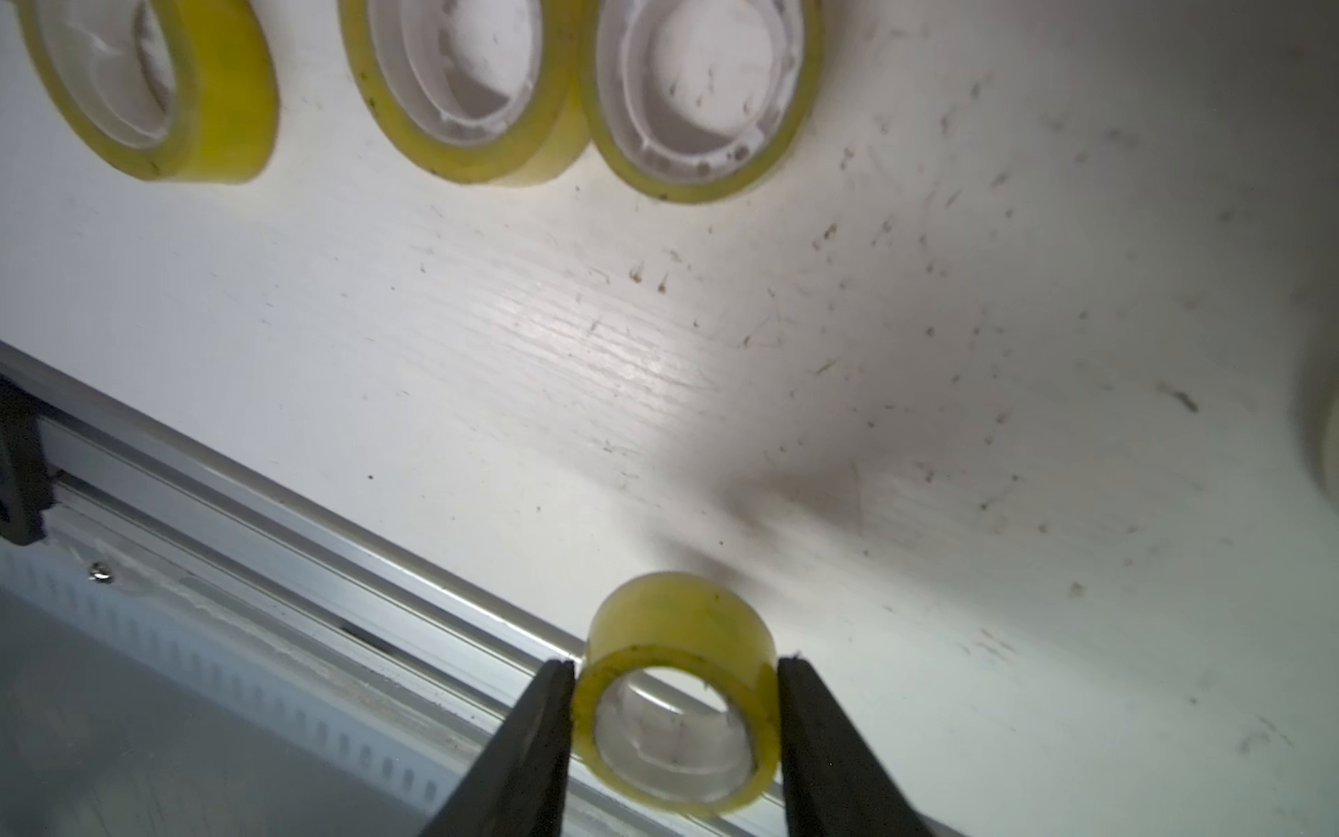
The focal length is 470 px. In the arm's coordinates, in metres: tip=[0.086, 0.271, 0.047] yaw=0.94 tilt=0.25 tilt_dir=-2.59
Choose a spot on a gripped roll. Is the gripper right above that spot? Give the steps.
Gripped roll: at (678, 615)
Spot straight below the gripper: (705, 552)
Gap right in the picture: about 0.001 m
Gap up in the picture: about 0.018 m, ignoring height (the point only appears below the landing spot because of the viewpoint)
Picture right, in the arm's axes = (cos(yaw), sin(yaw)) = (cos(0.94), sin(0.94)) = (0.590, 0.808)
Picture up, in the arm's axes = (-sin(yaw), cos(yaw)) = (-0.808, 0.590)
Move = gap right * picture right + gap up * picture up = 0.001 * (0.590, 0.808) + 0.018 * (-0.808, 0.590) = (-0.014, 0.011) m
New position = tip + move = (0.086, 0.271) + (-0.014, 0.011) = (0.072, 0.282) m
Length of the move = sqrt((-0.014)^2 + 0.011^2) = 0.018 m
Lined up (within 0.02 m)? 0.018 < 0.02, so yes
